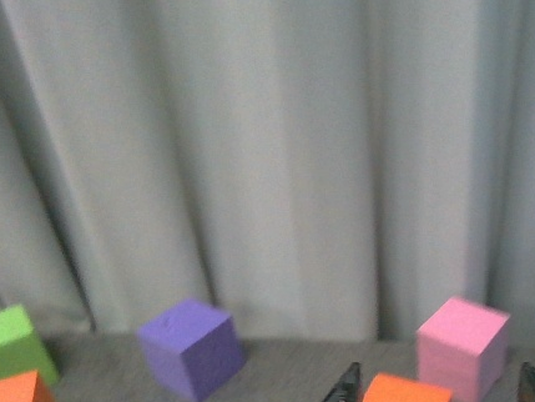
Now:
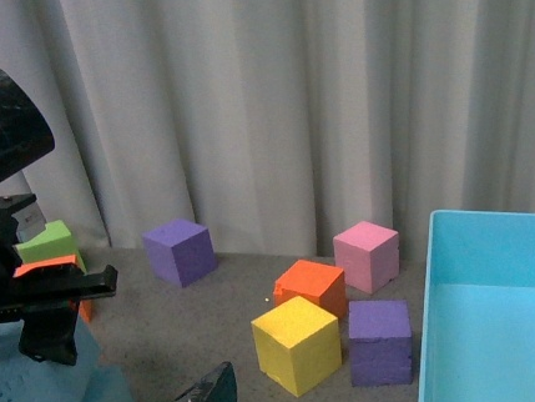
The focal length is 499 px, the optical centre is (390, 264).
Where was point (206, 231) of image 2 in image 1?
[228, 321]
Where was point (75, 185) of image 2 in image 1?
[41, 255]
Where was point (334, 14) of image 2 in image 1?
[423, 2]
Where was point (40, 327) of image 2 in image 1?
out of view
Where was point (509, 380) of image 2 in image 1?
out of view
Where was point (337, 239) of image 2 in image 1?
[423, 330]
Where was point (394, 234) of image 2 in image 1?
[504, 320]
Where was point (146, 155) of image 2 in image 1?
[140, 214]
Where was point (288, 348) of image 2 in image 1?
out of view
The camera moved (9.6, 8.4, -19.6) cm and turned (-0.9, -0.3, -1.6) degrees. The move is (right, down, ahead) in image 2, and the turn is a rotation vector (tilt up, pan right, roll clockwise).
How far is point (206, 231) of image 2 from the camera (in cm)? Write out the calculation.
Same point in image 1: (228, 321)
Lens distortion: small
With the camera's turn undone = (228, 321) rotated by (0.9, 0.3, 1.6) degrees = (230, 308)
Shift in y = 308 - 231 = 77 px
Pixels from centre = 308 - 264 = 44 px
Depth = (focal length · move down - pixels from centre · move ahead) / shift = (499 · 8.4 - 44 · (-19.6)) / 77 = (4191.6 - (-862.4)) / 77 = 5054 / 77 = 65.6 cm
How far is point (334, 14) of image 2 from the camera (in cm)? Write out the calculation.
Same point in image 1: (423, 2)
Lens distortion: small
With the camera's turn undone = (423, 2) rotated by (0.9, 0.3, 1.6) degrees = (433, -7)
Shift in x = 433 - 334 = 99 px
Pixels from centre = 433 - 390 = 43 px
Depth = (focal length · move right - pixels from centre · move ahead) / shift = (499 · 9.6 - 43 · (-19.6)) / 99 = (4790.4 - (-842.8)) / 99 = 5633.2 / 99 = 56.9 cm
